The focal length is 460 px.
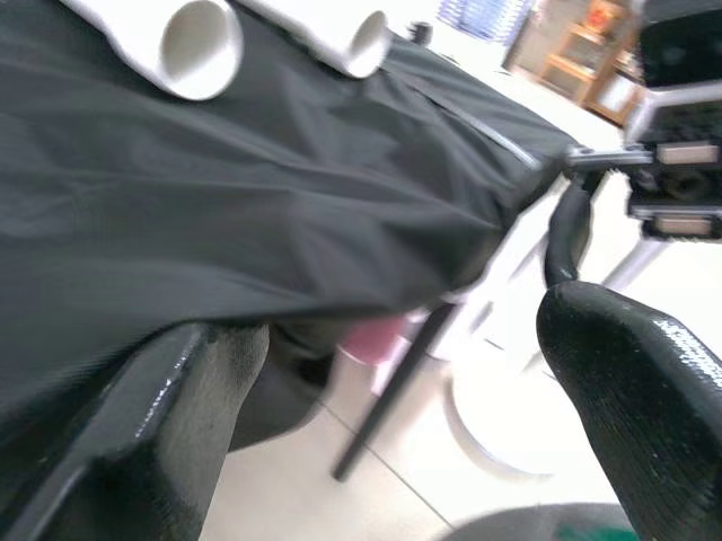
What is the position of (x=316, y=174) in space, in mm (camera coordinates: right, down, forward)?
(-22, -43, 201)

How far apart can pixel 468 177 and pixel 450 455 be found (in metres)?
0.78

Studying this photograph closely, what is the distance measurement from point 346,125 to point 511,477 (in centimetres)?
86.5

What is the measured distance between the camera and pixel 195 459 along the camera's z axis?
70mm

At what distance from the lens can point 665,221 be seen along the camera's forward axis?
21.5 centimetres

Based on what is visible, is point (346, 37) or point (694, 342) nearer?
point (694, 342)

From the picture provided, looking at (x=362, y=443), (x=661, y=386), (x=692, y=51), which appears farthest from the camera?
(x=362, y=443)

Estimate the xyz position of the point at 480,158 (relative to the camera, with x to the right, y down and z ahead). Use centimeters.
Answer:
(7.4, -7.4, 29.9)

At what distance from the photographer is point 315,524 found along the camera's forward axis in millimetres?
798

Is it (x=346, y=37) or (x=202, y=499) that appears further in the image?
(x=346, y=37)

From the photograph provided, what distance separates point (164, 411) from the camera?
0.202 ft

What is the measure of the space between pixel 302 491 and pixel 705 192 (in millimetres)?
805

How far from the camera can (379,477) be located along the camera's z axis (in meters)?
0.86

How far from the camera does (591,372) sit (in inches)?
3.21

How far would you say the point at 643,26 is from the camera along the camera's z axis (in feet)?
0.64

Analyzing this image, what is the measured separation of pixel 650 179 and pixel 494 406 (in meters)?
0.89

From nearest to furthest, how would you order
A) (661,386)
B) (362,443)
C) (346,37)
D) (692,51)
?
1. (661,386)
2. (692,51)
3. (346,37)
4. (362,443)

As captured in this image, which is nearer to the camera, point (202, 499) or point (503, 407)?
point (202, 499)

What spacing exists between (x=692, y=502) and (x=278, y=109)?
0.23 metres

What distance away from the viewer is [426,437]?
3.032ft

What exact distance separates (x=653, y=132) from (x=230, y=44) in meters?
0.20

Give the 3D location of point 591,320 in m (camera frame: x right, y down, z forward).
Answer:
(0.041, 0.009, 0.082)

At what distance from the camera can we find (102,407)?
0.200 ft
